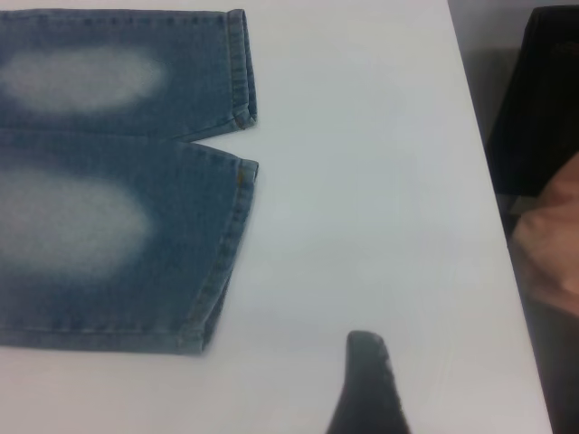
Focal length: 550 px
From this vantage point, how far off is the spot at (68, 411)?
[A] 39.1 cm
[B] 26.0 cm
A
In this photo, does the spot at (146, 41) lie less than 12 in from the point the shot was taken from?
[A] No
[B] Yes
A
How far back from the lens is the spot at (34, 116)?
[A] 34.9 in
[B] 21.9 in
B
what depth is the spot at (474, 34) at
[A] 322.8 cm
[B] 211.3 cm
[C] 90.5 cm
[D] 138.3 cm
C
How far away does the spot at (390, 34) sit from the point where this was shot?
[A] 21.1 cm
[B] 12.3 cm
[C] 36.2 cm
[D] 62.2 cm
D
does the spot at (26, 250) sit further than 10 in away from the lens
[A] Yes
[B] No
A
